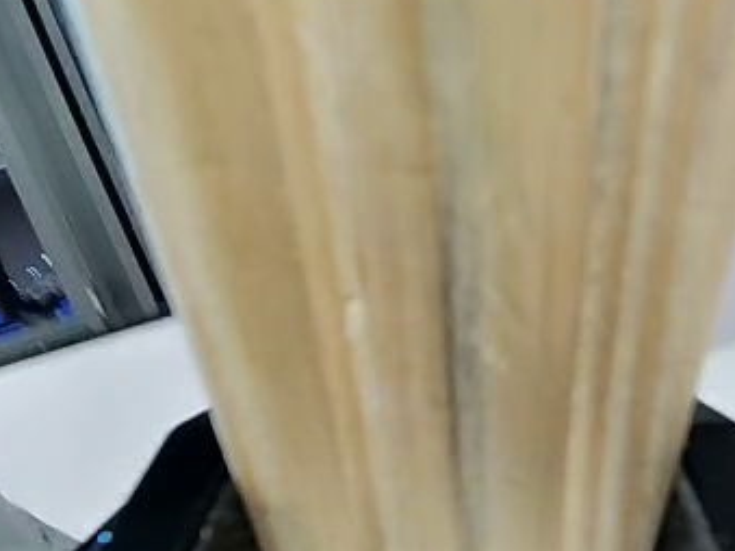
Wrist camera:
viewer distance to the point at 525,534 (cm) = 6.0
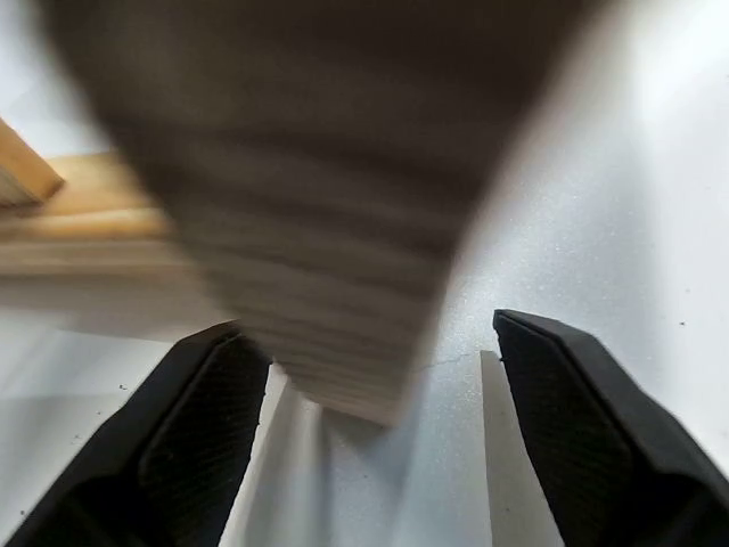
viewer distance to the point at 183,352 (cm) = 6.7
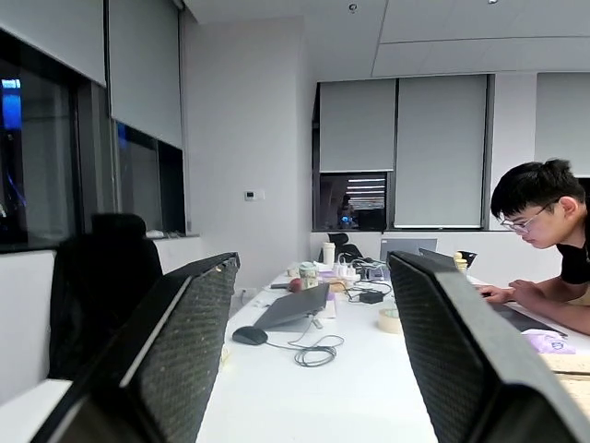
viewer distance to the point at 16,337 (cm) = 102.0
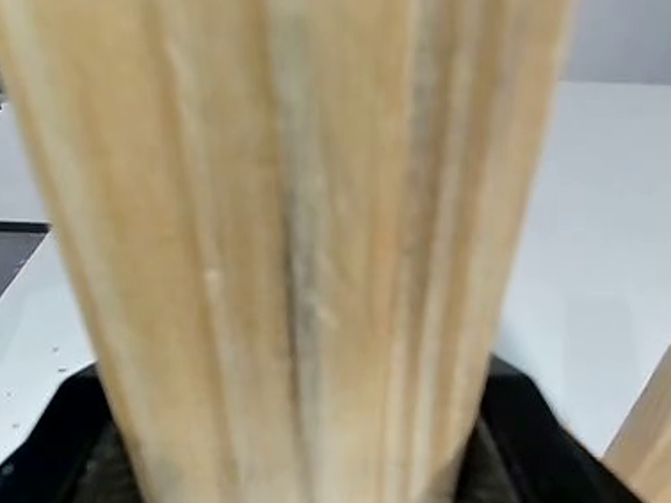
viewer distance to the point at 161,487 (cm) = 6.5
